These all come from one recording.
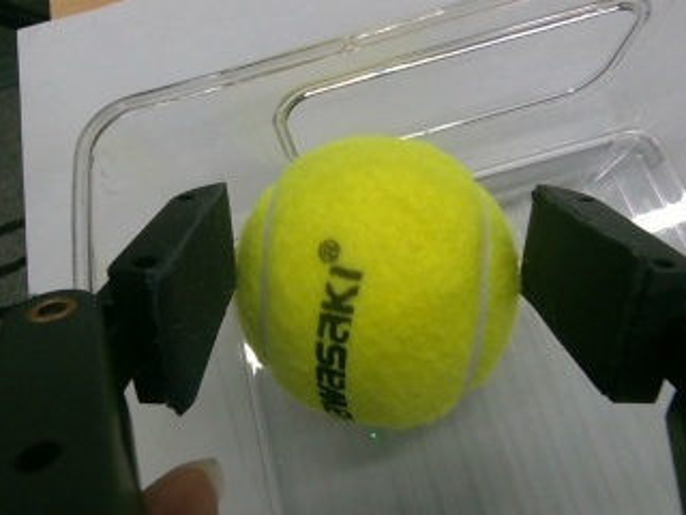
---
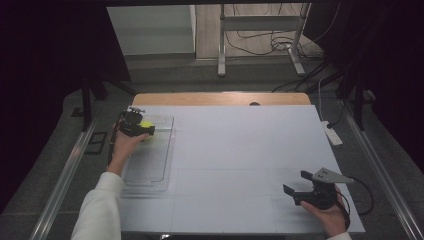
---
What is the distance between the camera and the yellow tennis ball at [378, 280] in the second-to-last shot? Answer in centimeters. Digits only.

8.5

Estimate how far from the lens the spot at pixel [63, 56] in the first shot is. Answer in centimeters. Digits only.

19.6

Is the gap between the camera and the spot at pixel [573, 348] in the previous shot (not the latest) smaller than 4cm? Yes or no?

No.

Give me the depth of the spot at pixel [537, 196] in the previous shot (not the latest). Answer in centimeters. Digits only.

10.3

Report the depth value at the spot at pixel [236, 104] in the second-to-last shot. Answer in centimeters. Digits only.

17.9

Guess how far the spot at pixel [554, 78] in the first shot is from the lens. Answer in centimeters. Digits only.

16.1

